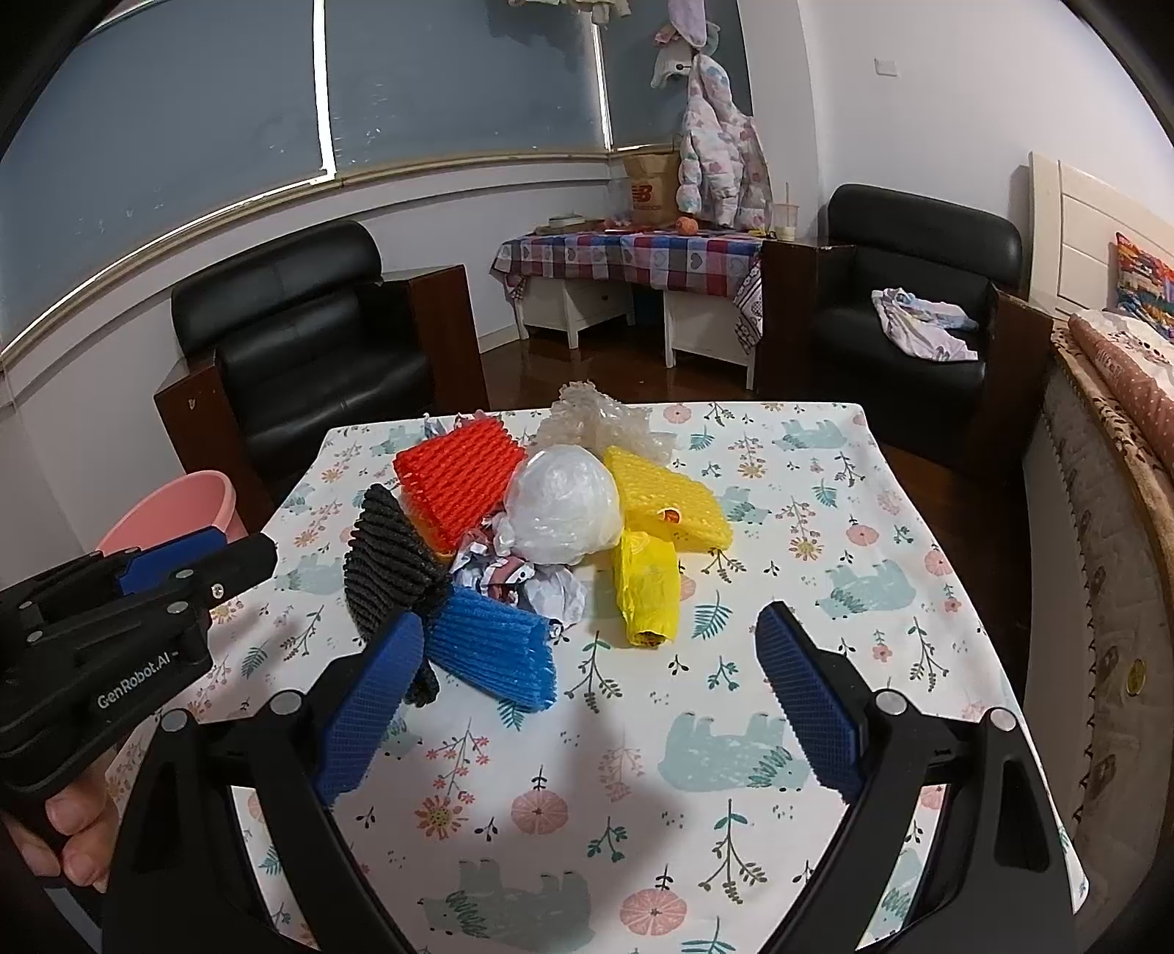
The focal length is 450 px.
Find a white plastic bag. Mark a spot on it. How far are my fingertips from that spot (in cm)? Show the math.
Where the fingertips would meet: pixel (592, 608), depth ≈ 12.9 cm
White plastic bag: pixel (560, 498), depth ≈ 21.2 cm
Forward = object depth - fingertip depth = 21.2 - 12.9 = 8.3 cm
Right of the fingertips ≈ -1.5 cm
Down from the fingertips ≈ -3.0 cm
Straight-line distance = sqrt(forward^2 + right^2 + down^2) = sqrt(8.3^2 + (-1.5)^2 + (-3.0)^2) = 9.0 cm
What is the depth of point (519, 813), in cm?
14.5
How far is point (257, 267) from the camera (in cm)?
110.0
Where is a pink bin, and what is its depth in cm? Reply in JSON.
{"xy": [202, 498], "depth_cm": 34.1}
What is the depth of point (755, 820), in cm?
13.1
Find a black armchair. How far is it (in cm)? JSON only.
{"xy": [968, 415], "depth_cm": 87.4}
